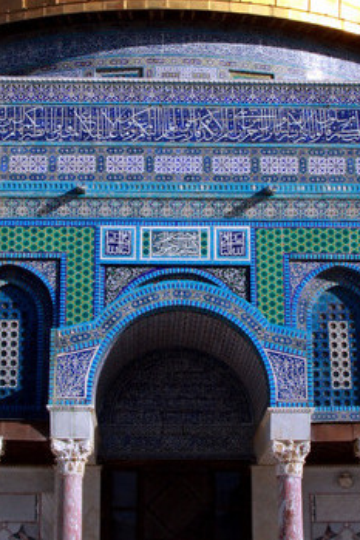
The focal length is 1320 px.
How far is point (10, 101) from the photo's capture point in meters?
16.0

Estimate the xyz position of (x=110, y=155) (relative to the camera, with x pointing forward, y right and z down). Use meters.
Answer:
(15.78, -0.83, -1.38)

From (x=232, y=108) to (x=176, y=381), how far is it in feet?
11.4

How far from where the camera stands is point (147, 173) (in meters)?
15.7

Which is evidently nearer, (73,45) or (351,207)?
(351,207)

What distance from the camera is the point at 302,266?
1557 centimetres

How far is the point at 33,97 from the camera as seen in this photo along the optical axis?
1600cm

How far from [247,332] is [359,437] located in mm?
1704

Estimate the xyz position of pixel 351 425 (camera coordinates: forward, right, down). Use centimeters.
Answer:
(1458, 189, 171)

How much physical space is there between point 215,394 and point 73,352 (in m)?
2.84

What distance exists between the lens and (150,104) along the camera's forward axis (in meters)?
16.0

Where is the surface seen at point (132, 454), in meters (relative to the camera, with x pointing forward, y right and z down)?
(16.29, -0.59, 2.27)

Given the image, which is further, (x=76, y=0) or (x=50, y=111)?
(x=76, y=0)

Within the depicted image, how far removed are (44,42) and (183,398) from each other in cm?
619

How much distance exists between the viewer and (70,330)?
14370 millimetres

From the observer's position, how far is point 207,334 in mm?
15716

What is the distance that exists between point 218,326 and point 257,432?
1.61m

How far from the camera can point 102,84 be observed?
16.0 metres

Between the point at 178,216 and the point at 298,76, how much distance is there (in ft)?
16.3

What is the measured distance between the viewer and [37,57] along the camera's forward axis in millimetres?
19513
